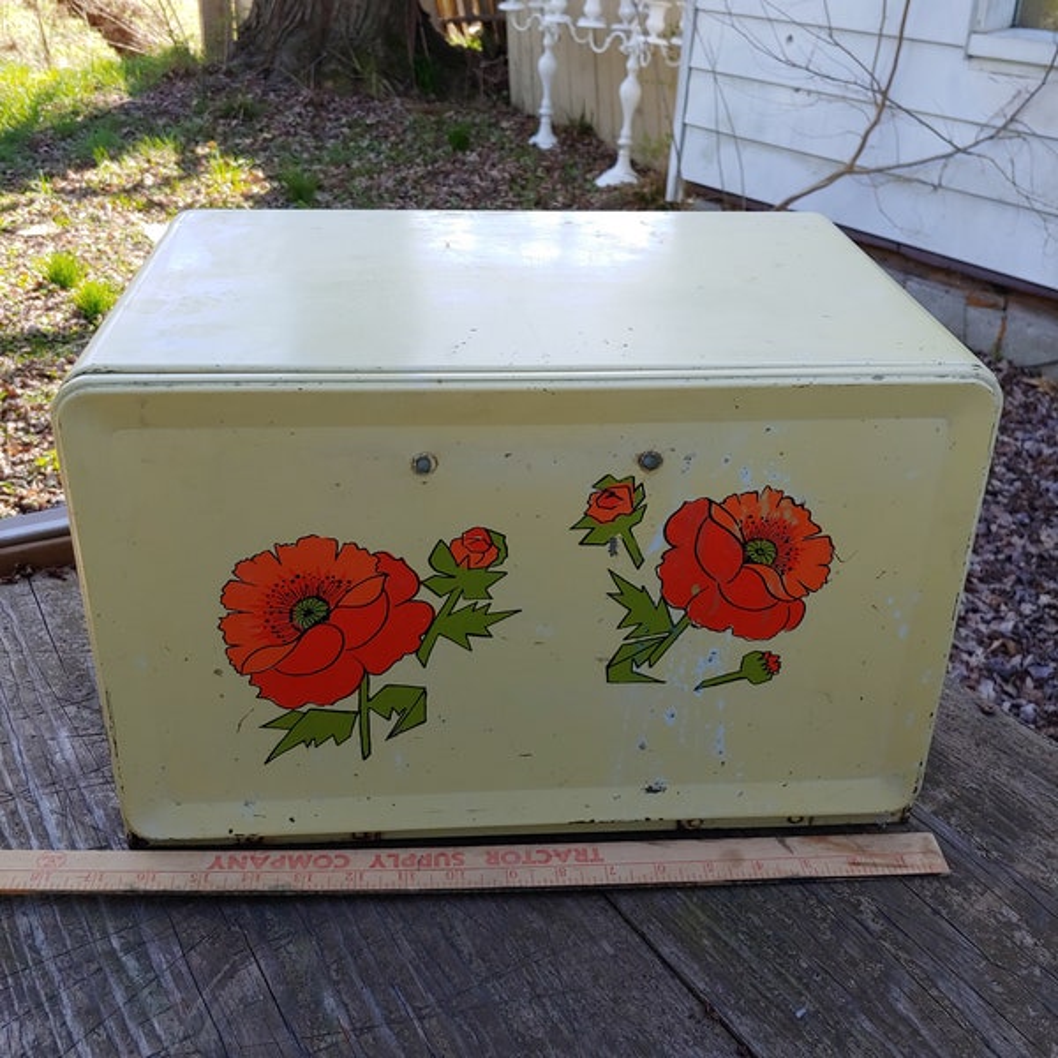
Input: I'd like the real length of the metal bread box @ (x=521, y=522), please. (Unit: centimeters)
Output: Around 39.5cm, longest side.
